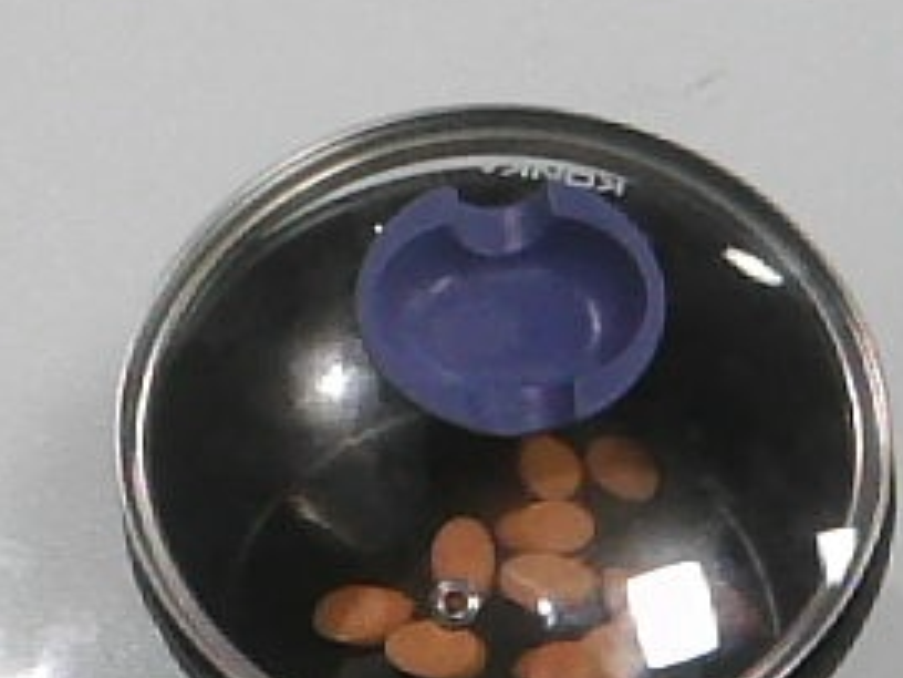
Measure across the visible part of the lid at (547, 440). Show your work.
Real size: about 16.8 cm
Endpoints: (126, 510), (879, 385)
Size in pixels = sqrt((879 - 126)^2 + (510 - 385)^2) = 763 px
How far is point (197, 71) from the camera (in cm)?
55.1
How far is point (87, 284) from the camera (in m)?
0.504
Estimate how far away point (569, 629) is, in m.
0.341
